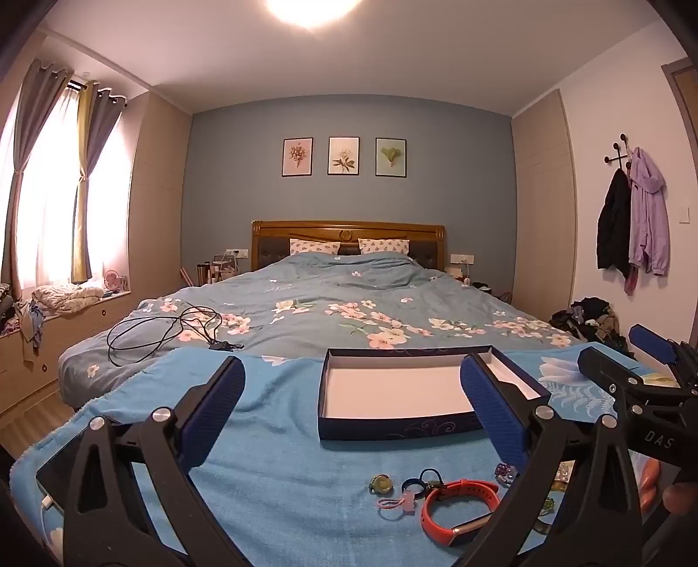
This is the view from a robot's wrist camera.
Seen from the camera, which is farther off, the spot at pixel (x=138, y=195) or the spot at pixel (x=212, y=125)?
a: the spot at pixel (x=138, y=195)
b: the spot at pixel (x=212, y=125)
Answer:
b
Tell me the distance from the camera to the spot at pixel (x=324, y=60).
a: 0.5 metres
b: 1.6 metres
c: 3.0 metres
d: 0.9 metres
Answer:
b
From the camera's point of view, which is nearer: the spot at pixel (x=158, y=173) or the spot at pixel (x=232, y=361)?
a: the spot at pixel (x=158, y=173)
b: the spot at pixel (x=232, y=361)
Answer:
b
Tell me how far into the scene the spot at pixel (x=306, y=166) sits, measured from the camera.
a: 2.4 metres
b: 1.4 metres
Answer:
a
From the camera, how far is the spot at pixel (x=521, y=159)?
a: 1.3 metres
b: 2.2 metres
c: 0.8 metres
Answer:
b
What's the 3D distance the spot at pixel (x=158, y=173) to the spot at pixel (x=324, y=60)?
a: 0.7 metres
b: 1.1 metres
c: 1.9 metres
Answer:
c
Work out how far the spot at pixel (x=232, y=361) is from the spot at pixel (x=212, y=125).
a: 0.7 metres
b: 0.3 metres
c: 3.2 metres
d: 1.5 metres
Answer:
c
